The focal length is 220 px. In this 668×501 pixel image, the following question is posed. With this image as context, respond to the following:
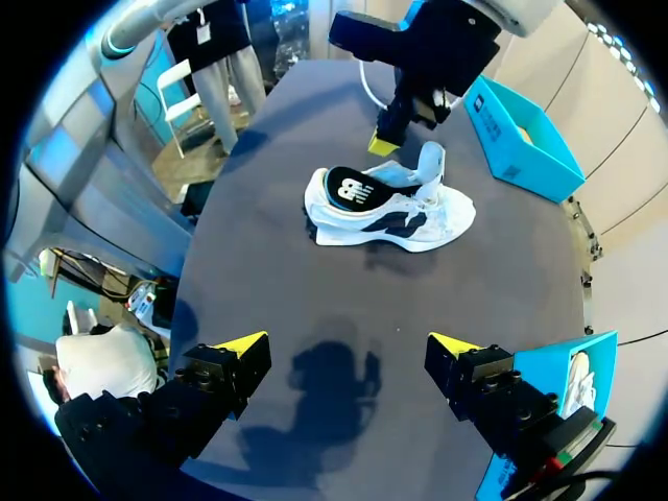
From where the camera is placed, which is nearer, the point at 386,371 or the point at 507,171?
the point at 386,371

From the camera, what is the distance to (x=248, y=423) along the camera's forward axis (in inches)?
9.97

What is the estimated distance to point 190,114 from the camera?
1.662m

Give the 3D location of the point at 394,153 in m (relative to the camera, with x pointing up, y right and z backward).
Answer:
(0.225, 0.098, -0.437)

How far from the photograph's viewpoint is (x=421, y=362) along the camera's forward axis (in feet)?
0.988

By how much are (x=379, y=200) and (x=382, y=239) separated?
0.083 metres

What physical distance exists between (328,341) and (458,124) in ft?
2.141

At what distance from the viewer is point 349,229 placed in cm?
31.8

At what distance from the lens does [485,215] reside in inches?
15.60

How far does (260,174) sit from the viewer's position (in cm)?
40.7

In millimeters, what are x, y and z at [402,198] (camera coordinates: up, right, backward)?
(77, 71, -278)

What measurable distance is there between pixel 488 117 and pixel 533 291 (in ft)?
1.511

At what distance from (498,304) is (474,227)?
159 millimetres

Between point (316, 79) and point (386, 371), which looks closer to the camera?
point (386, 371)

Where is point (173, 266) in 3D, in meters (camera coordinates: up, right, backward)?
(-0.037, -0.658, -0.633)

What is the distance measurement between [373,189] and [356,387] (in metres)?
0.291

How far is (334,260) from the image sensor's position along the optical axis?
0.352 metres

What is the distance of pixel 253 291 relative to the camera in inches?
12.94

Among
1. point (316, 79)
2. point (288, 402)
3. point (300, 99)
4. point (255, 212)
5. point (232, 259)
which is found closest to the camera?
point (288, 402)

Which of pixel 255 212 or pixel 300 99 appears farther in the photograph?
pixel 300 99

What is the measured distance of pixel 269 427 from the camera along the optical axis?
255 mm

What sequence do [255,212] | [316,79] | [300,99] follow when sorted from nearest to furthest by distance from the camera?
[255,212] < [300,99] < [316,79]

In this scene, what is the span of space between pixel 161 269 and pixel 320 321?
70.7 cm
